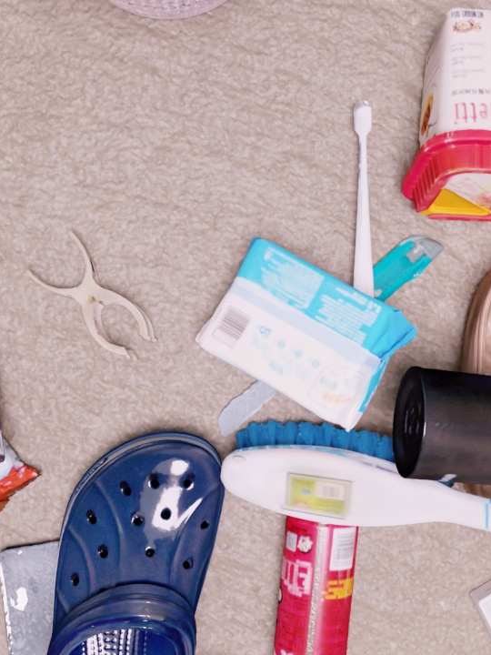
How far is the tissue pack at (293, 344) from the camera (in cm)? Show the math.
Edge pixels: (225, 293), (380, 380)
True span ≈ 12.5 cm
Apparent span = √((380 − 225)² + (380 − 293)²) = 178 px
Focal length ≈ 830 px
Depth = focal length × true span / apparent span = 830 × 12.5 / 178 = 58.3 cm
